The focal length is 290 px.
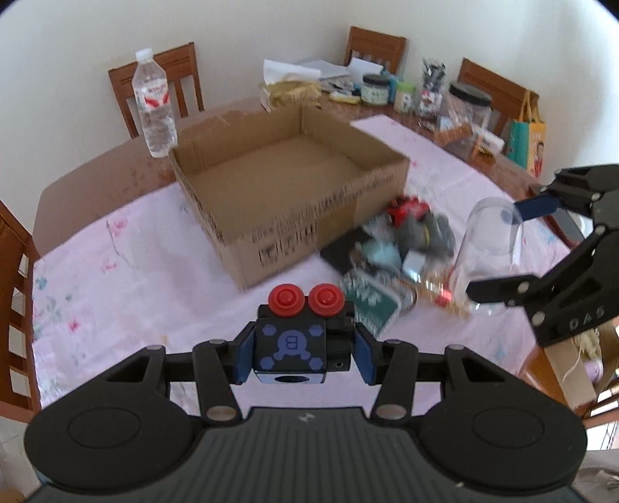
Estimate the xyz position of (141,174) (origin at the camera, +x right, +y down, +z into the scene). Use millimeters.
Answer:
(-308, -159, 458)

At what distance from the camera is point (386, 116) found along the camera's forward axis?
0.603m

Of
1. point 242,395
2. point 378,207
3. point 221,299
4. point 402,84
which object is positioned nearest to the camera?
point 242,395

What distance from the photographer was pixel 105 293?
29.0 cm

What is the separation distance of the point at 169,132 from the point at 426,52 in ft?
4.118

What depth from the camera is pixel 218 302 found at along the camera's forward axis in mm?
290

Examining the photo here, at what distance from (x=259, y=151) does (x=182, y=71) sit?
910 millimetres

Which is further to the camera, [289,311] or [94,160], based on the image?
[94,160]

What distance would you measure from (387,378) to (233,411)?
1.71 inches

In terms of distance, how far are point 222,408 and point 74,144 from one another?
1.391m

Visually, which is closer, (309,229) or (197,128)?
(309,229)

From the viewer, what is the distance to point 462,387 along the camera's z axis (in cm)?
6.6

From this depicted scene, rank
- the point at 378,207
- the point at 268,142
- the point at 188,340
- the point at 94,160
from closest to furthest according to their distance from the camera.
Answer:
the point at 188,340
the point at 378,207
the point at 268,142
the point at 94,160

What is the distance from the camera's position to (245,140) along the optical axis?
0.447 meters

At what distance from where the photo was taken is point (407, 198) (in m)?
0.352

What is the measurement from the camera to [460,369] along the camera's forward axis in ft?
0.251

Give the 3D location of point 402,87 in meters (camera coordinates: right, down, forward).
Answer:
(0.236, -0.421, 0.587)

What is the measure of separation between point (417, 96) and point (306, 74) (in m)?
0.279

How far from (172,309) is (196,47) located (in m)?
1.259

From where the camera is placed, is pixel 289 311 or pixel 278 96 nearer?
pixel 289 311

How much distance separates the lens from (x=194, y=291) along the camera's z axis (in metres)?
0.297

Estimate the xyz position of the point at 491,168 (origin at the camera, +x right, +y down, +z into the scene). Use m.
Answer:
(0.385, -0.190, 0.489)

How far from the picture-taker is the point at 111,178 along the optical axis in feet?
1.495
